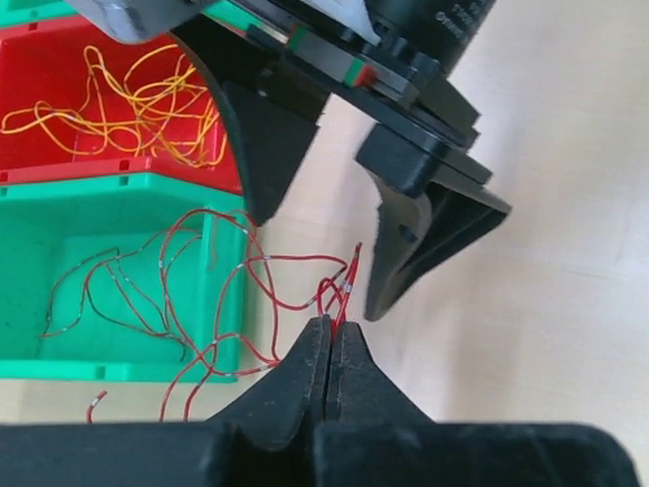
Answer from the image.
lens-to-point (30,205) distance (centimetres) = 33.9
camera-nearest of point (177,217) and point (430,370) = point (430,370)
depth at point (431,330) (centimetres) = 31.0
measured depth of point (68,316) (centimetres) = 38.6
